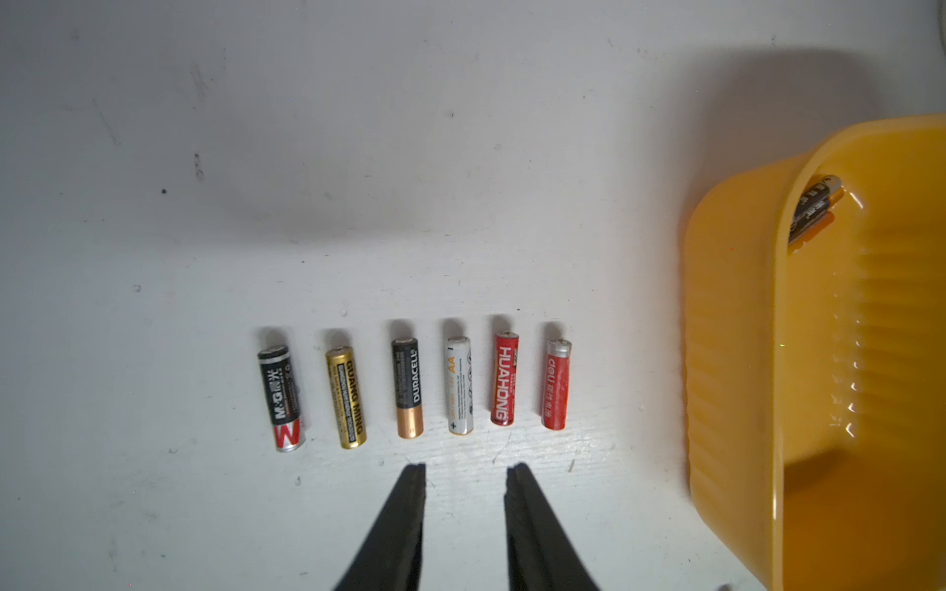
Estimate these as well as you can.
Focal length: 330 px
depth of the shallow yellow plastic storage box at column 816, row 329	22.7 cm
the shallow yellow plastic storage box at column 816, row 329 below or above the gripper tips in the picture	above
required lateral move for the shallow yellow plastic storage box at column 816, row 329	right
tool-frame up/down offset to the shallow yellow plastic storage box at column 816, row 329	down by 3.7 cm
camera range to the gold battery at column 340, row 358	16.3 cm
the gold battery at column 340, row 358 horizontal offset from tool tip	left by 6.3 cm
